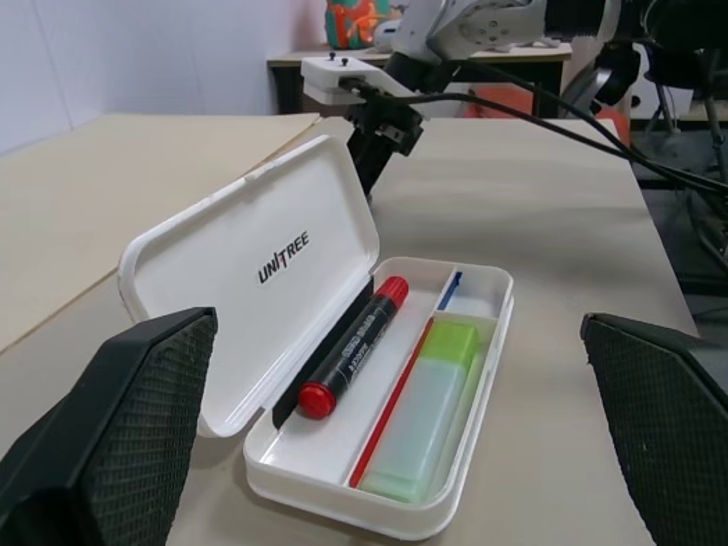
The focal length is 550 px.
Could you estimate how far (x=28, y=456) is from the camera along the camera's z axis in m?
0.058

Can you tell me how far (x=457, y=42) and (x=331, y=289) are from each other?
0.677ft

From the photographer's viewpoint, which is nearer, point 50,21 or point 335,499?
point 335,499

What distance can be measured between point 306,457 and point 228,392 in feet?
0.148

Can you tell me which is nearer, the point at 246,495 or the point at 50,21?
the point at 246,495

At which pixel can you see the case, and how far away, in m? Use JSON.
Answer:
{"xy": [267, 273], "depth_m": 0.271}

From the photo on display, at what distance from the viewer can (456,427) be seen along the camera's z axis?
241 mm

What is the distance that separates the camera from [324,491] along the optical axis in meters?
0.207

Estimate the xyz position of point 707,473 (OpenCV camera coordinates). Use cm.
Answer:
(4.2, 2.5, 6.6)

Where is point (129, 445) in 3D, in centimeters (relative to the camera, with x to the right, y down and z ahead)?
(-2.8, 2.1, 6.5)

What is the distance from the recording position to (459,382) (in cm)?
26.2

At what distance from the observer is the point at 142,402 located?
0.069m

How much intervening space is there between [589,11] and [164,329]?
0.362 m

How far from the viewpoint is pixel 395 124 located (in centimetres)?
42.2

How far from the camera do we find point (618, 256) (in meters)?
0.397

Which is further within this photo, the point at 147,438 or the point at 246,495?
the point at 246,495

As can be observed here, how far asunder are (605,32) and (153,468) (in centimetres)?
38.2

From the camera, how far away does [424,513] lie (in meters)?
0.195
